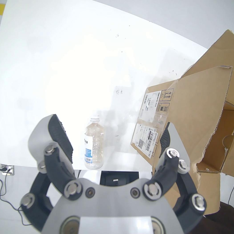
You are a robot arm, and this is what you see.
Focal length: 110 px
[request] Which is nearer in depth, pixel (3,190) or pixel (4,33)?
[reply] I'd say pixel (4,33).
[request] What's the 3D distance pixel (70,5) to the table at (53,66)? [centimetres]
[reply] The distance is about 20.9 centimeters.
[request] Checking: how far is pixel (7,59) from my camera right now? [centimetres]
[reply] Approximately 29.0 centimeters.
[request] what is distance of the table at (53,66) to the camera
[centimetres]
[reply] Looks like 32.9 centimeters.
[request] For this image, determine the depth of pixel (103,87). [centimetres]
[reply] About 37.8 centimeters from the camera.
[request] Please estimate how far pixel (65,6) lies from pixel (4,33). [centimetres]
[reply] I'd say 21.0 centimeters.
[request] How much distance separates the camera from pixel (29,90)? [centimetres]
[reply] Roughly 32.0 centimeters from the viewpoint.
